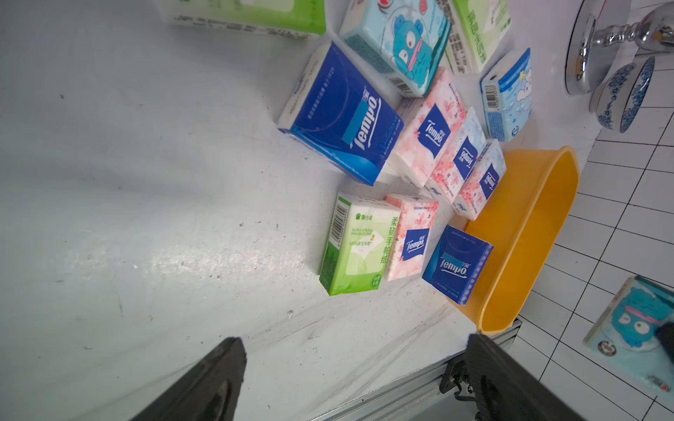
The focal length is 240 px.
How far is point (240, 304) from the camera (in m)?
0.175
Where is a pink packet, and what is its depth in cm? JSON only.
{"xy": [417, 206], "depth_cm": 20.8}
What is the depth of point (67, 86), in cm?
9.8
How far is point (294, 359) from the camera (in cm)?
22.6
